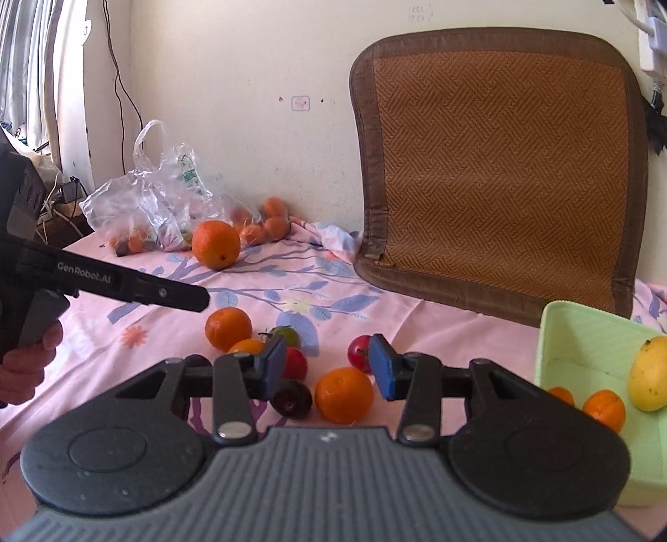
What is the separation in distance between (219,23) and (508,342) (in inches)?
26.32

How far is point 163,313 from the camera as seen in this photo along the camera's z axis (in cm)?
30.2

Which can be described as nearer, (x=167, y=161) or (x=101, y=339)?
(x=101, y=339)

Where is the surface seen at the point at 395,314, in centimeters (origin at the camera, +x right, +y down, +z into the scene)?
(7.0, 4.7, 30.3)

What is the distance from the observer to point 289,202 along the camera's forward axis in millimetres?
522

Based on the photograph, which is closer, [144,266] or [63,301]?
[63,301]

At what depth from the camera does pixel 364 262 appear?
1.324ft

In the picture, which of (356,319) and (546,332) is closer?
(546,332)

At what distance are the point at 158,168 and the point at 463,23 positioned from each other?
52.4 cm

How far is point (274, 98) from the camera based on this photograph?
44.9 cm

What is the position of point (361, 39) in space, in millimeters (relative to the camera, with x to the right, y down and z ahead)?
(50, -309, 340)

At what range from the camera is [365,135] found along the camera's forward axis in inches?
15.46

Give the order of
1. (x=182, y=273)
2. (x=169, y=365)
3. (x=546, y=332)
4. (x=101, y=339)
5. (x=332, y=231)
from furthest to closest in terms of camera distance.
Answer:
1. (x=332, y=231)
2. (x=182, y=273)
3. (x=101, y=339)
4. (x=546, y=332)
5. (x=169, y=365)

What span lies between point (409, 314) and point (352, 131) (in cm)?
26.8

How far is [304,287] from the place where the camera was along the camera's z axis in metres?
0.356

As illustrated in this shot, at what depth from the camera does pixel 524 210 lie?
0.308m

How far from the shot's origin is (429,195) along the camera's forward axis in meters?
0.373

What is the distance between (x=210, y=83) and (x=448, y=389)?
0.625 metres

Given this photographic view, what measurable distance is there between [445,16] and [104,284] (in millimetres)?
441

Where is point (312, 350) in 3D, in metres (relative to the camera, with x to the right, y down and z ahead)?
(-0.011, 0.070, 0.256)

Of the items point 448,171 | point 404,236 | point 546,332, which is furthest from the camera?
point 404,236

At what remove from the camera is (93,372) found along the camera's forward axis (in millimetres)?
214

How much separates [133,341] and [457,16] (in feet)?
1.697
